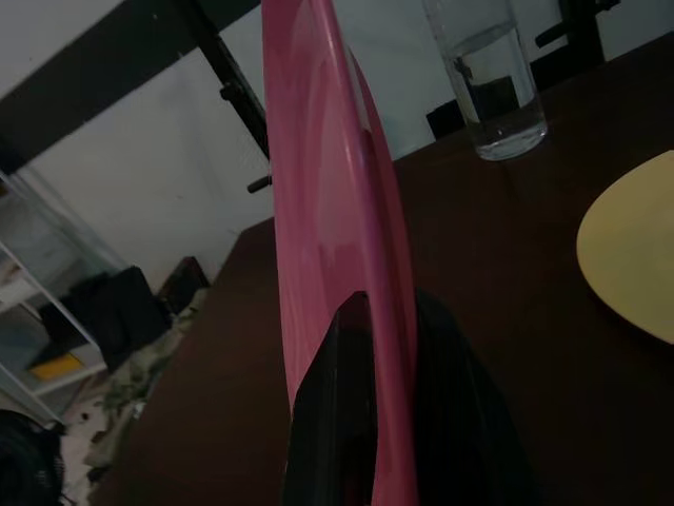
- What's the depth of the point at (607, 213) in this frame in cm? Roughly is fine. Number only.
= 28
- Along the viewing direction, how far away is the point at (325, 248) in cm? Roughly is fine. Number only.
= 16
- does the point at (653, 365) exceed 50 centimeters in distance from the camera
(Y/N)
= N
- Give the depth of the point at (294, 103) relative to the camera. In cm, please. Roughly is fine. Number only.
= 16
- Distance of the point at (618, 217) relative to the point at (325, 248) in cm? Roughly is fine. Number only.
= 22
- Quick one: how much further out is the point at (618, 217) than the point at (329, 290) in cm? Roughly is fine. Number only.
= 11
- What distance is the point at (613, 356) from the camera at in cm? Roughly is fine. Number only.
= 21
